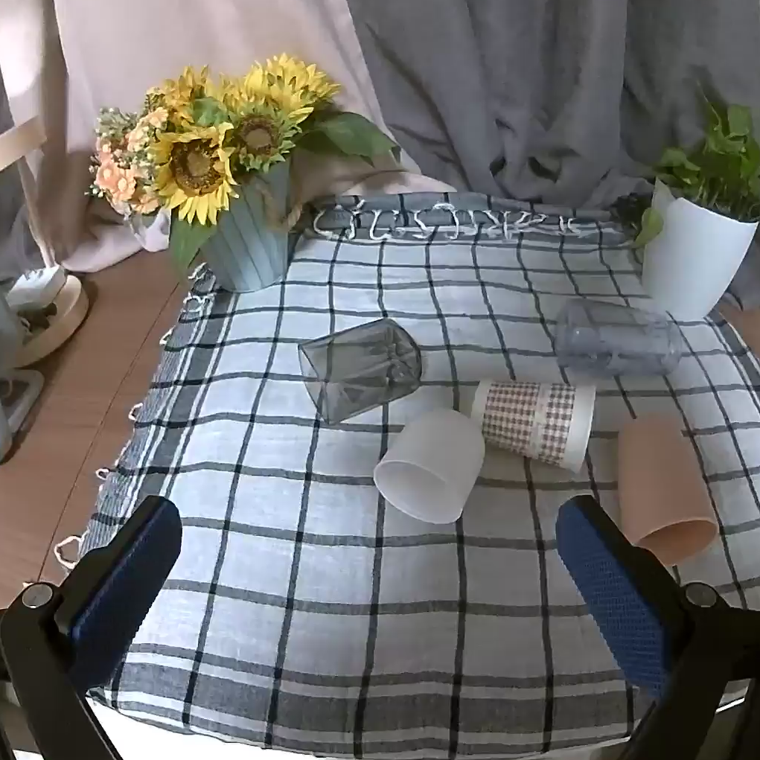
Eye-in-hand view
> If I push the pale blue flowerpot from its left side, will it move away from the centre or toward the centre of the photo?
toward the centre
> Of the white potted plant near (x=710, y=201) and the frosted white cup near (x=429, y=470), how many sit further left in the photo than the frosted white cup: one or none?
none
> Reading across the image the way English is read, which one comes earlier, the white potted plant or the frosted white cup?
the frosted white cup
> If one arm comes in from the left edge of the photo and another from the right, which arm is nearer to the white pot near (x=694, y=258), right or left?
right
